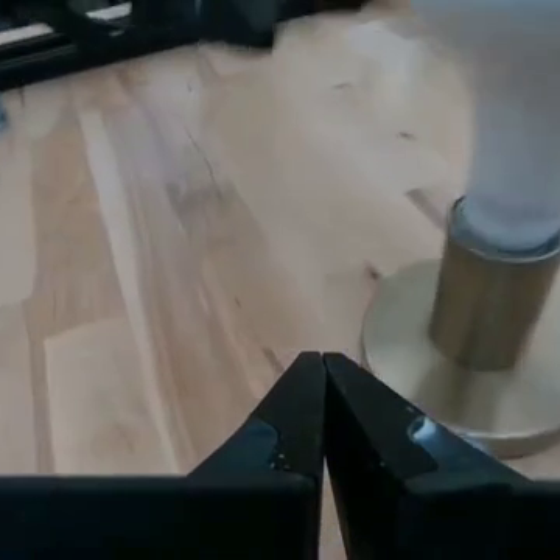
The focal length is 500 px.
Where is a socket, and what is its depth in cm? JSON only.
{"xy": [500, 296], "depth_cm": 17.0}
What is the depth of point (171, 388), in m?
0.226
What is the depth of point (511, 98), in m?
0.122
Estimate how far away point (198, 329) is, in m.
0.249
